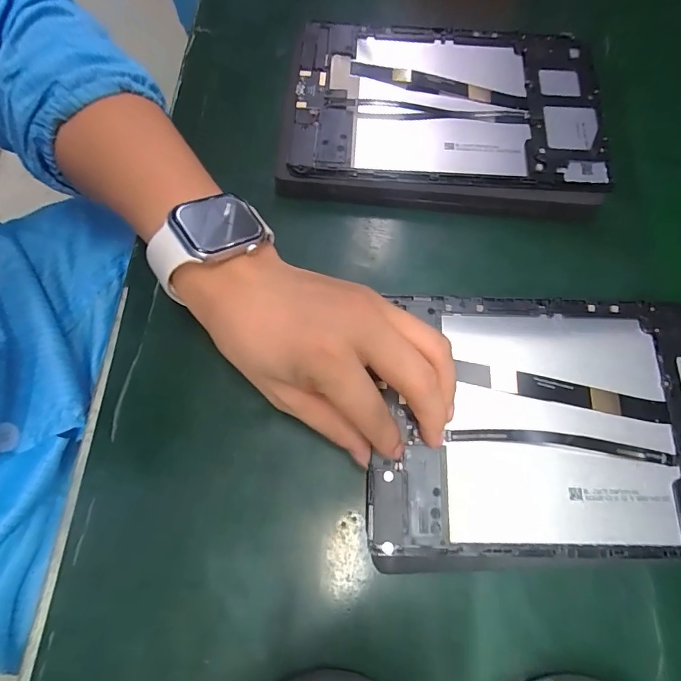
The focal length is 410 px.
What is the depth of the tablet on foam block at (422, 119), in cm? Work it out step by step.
Endpoints: (284, 113), (604, 130)
Actual size ≈ 24.9 cm
Size in the image = √((604 − 284)² + (130 − 113)²) = 320 px
Distance from the camera = focal length × actual size ÷ size in the image = 410 × 24.9 ÷ 320 = 31.9 cm
